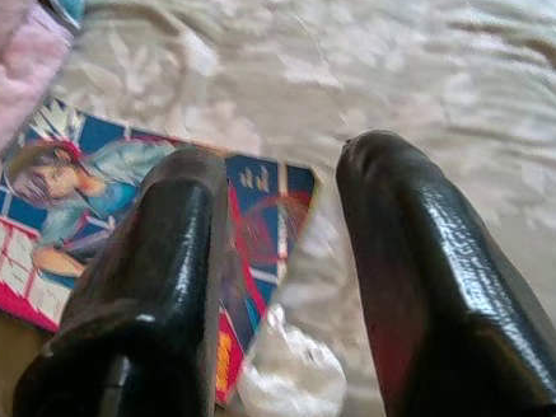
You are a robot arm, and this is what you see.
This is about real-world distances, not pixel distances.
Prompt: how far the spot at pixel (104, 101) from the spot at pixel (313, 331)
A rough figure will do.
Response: 22 cm.

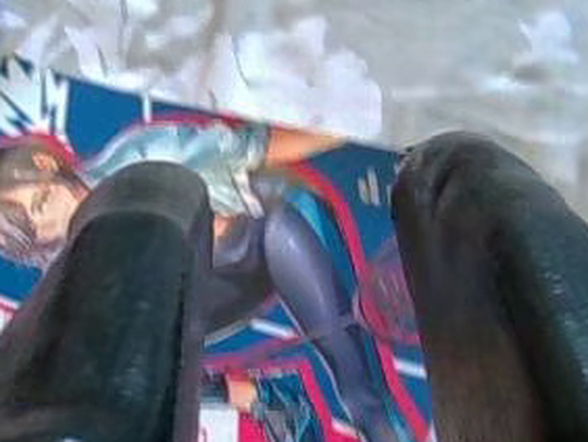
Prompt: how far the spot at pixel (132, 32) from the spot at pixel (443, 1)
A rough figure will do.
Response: 12 cm.

